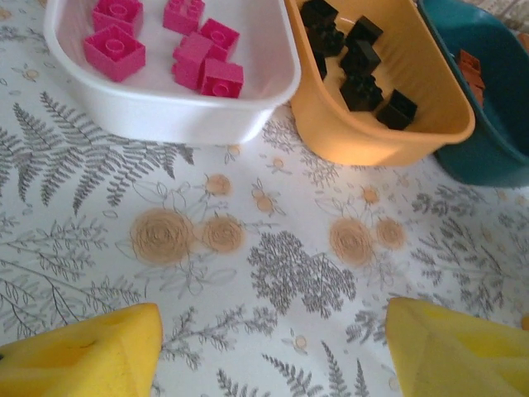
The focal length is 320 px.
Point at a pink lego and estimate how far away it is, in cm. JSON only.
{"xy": [112, 51], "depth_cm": 24.2}
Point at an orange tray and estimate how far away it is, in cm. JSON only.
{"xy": [344, 136], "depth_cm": 25.0}
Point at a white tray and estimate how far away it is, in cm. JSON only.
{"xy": [147, 107], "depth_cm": 19.7}
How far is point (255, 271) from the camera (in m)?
0.23
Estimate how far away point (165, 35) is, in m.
0.30
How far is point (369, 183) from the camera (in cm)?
30.0
